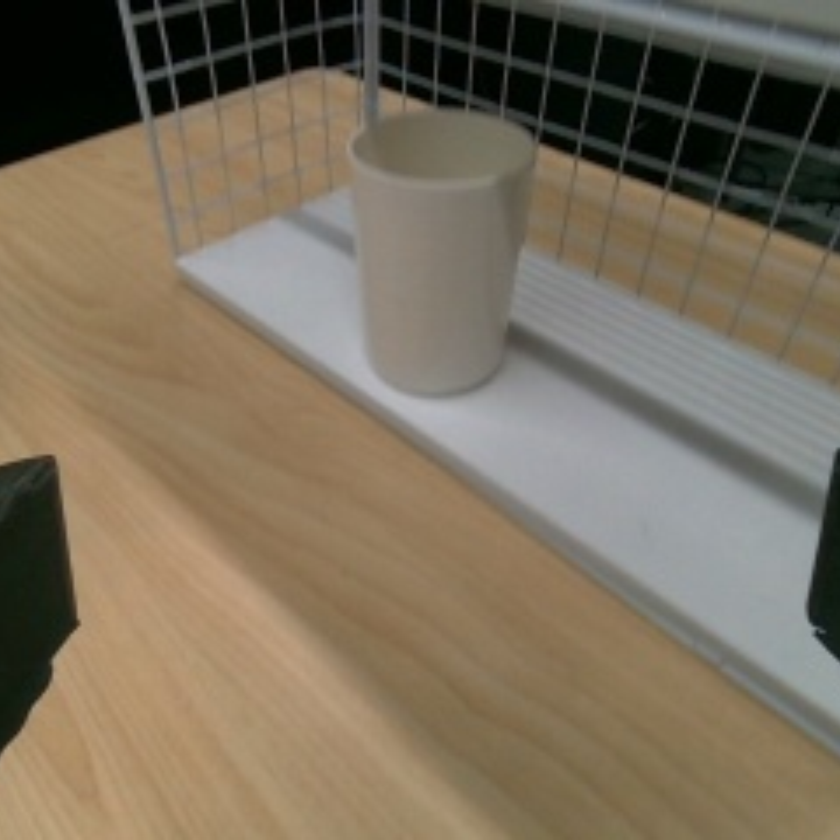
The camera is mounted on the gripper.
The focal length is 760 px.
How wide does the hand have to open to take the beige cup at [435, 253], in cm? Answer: It measures about 6.3 cm.
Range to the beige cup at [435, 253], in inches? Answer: Somewhere near 11.1 in.
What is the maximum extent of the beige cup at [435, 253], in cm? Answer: Estimated 12.0 cm.
